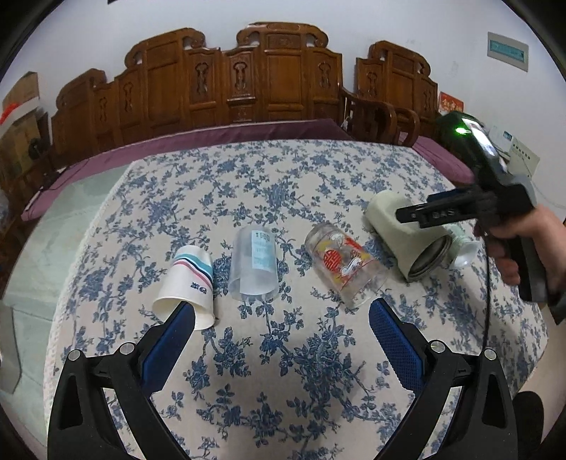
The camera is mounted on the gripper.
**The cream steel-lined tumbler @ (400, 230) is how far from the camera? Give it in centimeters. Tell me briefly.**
Roughly 26.7 centimeters from the viewpoint.

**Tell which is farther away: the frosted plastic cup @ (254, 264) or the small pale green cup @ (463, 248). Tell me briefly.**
It's the small pale green cup.

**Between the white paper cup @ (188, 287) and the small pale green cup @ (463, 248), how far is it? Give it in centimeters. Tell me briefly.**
40.4 centimeters or so.

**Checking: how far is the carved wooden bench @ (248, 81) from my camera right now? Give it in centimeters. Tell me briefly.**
I'd estimate 97.0 centimeters.

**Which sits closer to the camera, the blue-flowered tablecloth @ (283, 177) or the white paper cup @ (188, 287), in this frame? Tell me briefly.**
The white paper cup.

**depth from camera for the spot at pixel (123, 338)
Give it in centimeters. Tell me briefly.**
Roughly 20.6 centimeters from the viewpoint.

